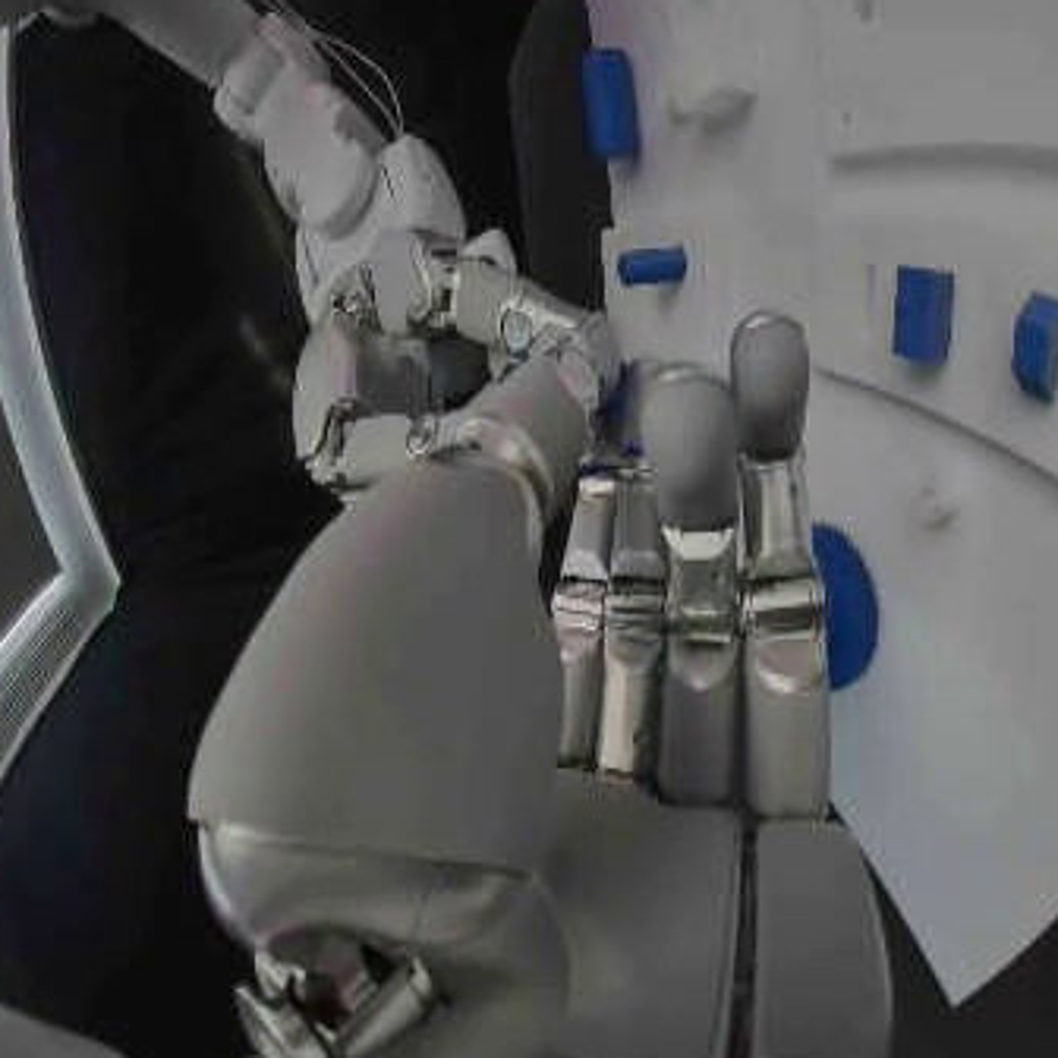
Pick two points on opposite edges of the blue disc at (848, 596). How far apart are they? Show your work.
Real span ≈ 5.0 cm
Opposite edges: (840, 530), (859, 677)
Span in the image = sqrt((859 - 840)^2 + (677 - 530)^2) = 148 px
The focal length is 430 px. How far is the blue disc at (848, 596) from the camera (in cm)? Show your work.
Distance from the camera = focal length * real span / span in the image = 430 * 5.0 / 148 = 14.5 cm
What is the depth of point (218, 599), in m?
1.30
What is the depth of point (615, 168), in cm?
29.0
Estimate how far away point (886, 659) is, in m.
0.13
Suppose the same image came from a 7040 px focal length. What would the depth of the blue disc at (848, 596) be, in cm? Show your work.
Distance from the camera = focal length * real span / span in the image = 7040 * 5.0 / 148 = 237.8 cm
